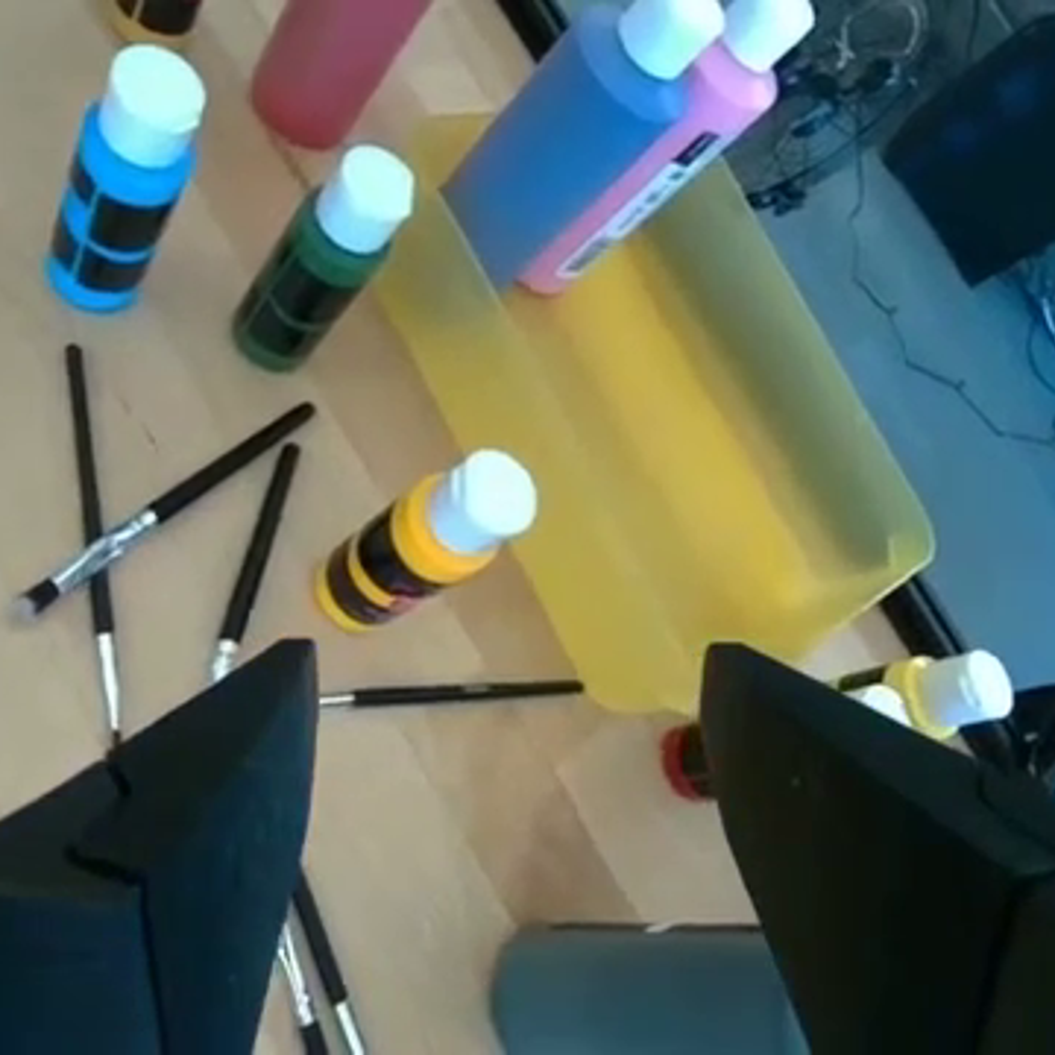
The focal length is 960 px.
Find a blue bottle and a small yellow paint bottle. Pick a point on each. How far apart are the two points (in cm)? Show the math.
Blue bottle: pixel (133, 159), depth ≈ 28.1 cm
Small yellow paint bottle: pixel (426, 543), depth ≈ 29.1 cm
Offset across the image ≈ 14.3 cm
Depth offset = 29.1 − 28.1 = 1.0 cm
Distance = √(offset across the image² + depth offset²) = √(14.3² + 1.0²) = 14.3 cm
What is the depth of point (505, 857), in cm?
35.0
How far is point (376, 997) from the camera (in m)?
0.309
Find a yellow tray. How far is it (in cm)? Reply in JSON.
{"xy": [734, 528], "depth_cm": 47.6}
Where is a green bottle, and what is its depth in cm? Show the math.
Location: (350, 218)
Edges: (285, 233), (363, 285)
Apparent span = √((363 − 285)² + (285 − 233)²) = 94 px
Real span ≈ 3.1 cm
Distance = focal length × real span / apparent span = 960 × 3.1 / 94 = 31.7 cm
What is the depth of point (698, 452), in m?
0.482
